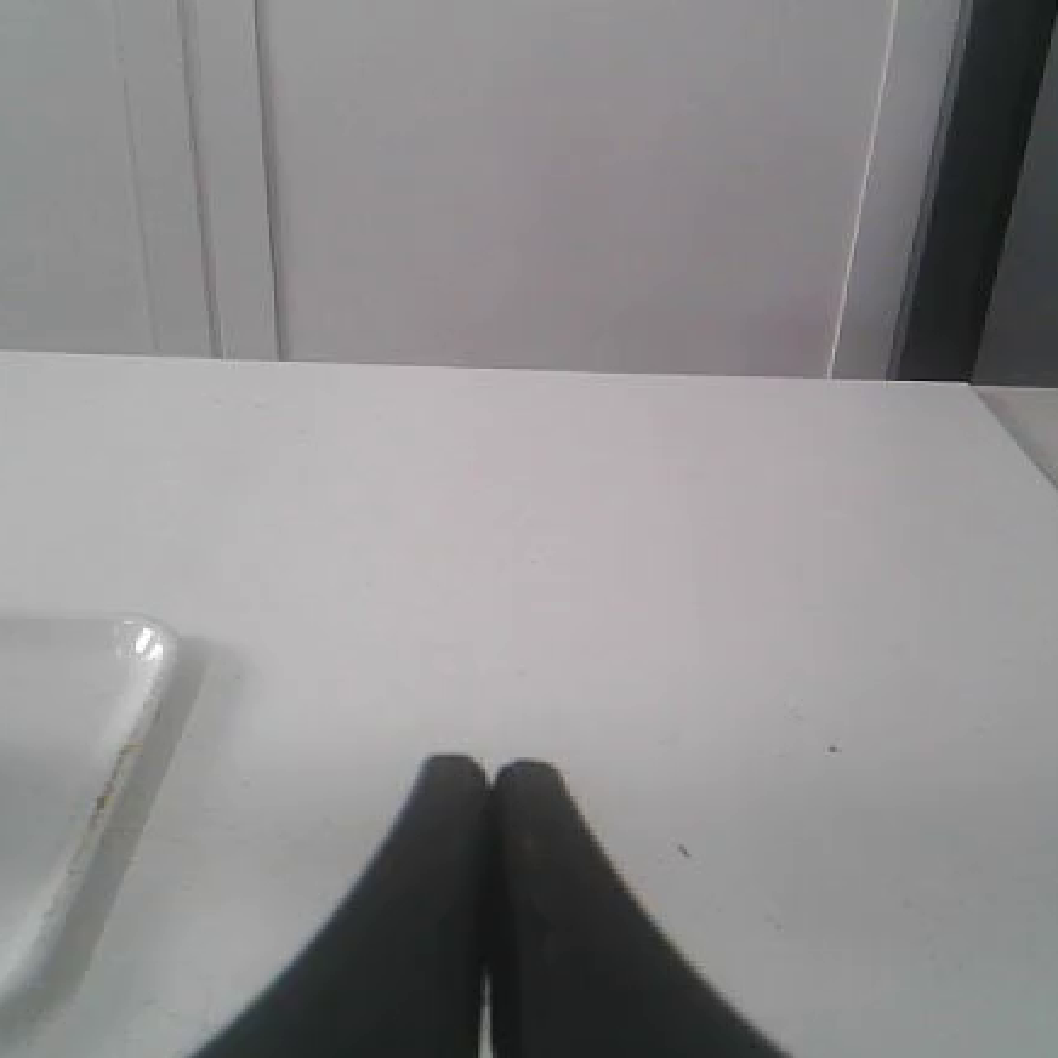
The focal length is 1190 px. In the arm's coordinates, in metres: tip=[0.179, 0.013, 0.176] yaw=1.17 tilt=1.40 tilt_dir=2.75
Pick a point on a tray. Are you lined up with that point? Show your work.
Tray: at (8, 826)
Where the gripper would land if lowered vertically: below the image
Offset right in the image ≈ -0.151 m
Offset up in the image ≈ 0.192 m
Image right, in the arm's axes = (cos(yaw), sin(yaw)) = (cos(1.17), sin(1.17)) = (0.390, 0.921)
Image up, in the arm's axes = (-sin(yaw), cos(yaw)) = (-0.921, 0.390)
Move = offset right × image right + offset up × image up = -0.151 × (0.390, 0.921) + 0.192 × (-0.921, 0.390) = (-0.236, -0.064) m
New position = tip + move = (0.179, 0.013) + (-0.236, -0.064) = (-0.057, -0.051) m
Length of the move = √((-0.236)² + (-0.064)²) = 0.245 m
Lined up (within 0.02 m)? 0.245 ≥ 0.02, so no
